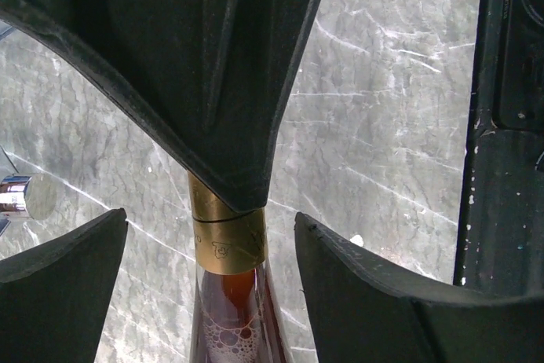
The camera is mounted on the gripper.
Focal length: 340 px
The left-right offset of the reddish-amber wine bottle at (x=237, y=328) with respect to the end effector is 12 mm right.
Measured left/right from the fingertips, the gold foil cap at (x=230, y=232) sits 9 mm right.
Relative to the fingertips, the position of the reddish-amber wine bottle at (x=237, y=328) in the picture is lower.
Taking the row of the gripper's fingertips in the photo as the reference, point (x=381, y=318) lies below it.
